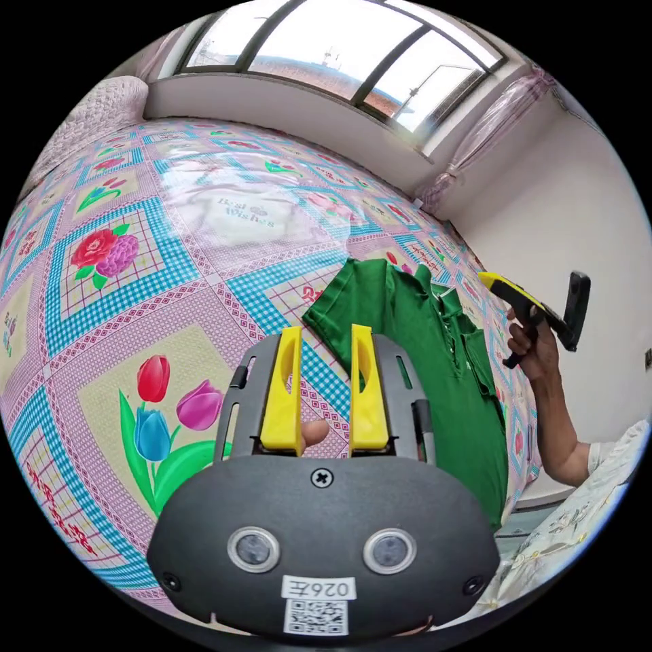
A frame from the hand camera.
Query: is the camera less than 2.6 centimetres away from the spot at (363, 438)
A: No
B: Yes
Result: A
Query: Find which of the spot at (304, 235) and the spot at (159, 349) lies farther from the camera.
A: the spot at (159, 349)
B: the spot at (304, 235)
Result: B
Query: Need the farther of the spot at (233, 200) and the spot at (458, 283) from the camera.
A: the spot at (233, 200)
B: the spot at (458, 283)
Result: B
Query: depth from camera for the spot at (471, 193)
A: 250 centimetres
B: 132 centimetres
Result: B
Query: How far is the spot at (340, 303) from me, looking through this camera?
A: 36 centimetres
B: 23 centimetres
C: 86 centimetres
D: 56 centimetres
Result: A
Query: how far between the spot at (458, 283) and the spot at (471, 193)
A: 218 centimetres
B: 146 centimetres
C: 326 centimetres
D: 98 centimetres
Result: B
